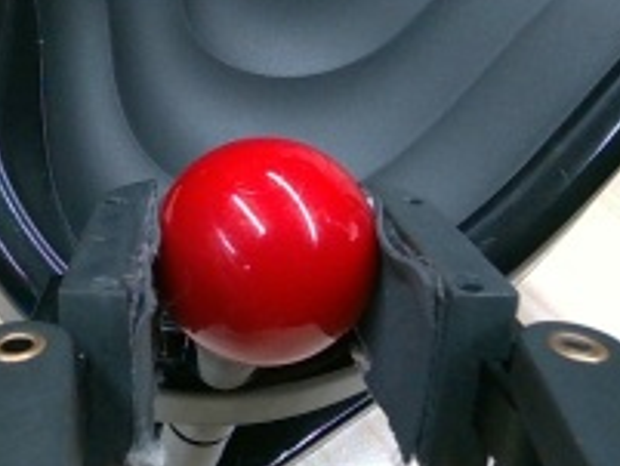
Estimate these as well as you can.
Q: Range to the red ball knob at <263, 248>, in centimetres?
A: About 9 cm.
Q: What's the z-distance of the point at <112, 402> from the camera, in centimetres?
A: I'd estimate 7 cm.
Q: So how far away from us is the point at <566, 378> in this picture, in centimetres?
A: The point at <566, 378> sits about 7 cm away.
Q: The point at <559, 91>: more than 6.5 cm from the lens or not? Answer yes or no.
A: yes
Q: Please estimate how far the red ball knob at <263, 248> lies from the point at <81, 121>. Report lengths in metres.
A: Straight line: 0.08 m.
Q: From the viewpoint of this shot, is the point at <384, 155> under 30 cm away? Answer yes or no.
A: yes
